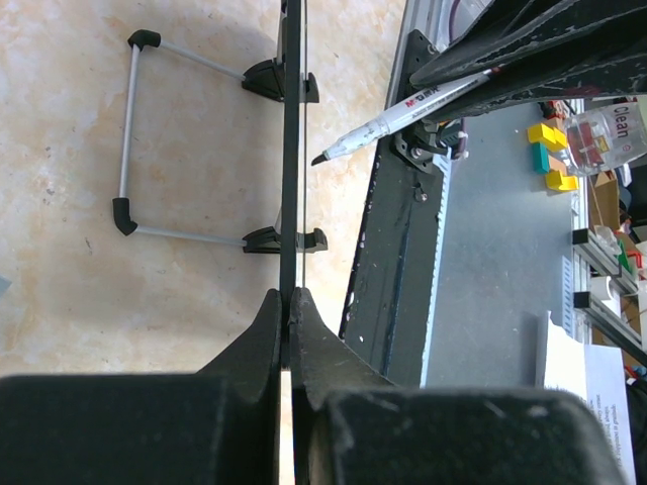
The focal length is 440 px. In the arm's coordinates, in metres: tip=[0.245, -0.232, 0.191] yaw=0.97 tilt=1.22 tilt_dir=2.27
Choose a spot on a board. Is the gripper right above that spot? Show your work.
Board: at (290, 152)
Spot straight below the gripper: (132, 329)
Error right in the image ≈ 0.000 m
Error up in the image ≈ 0.055 m
Image right, in the arm's axes = (cos(yaw), sin(yaw)) = (cos(0.97), sin(0.97)) = (0.565, 0.825)
Image up, in the arm's axes = (-sin(yaw), cos(yaw)) = (-0.825, 0.565)
Move = error right × image right + error up × image up = 0.000 × (0.565, 0.825) + 0.055 × (-0.825, 0.565) = (-0.045, 0.031) m
Target = tip + move = (0.245, -0.232) + (-0.045, 0.031) = (0.200, -0.201) m
Length of the move = √((-0.045)² + 0.031²) = 0.055 m
Lined up (within 0.02 m)? 0.055 ≥ 0.02, so no
